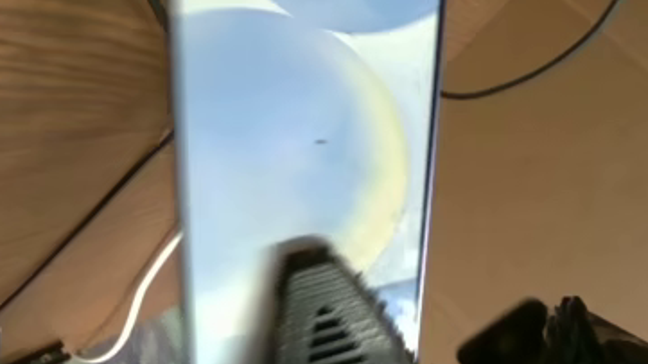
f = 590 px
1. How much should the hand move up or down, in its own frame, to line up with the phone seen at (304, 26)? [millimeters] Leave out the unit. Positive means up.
29
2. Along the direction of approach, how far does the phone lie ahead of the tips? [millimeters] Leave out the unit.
76
